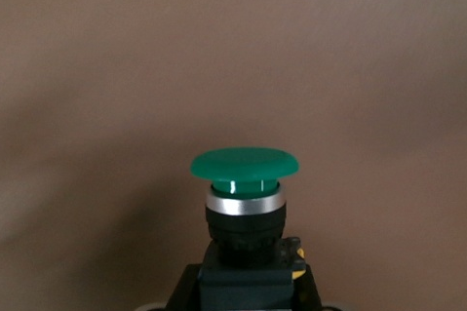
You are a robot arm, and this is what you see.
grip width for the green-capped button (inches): 1.3
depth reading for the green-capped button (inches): 4.8
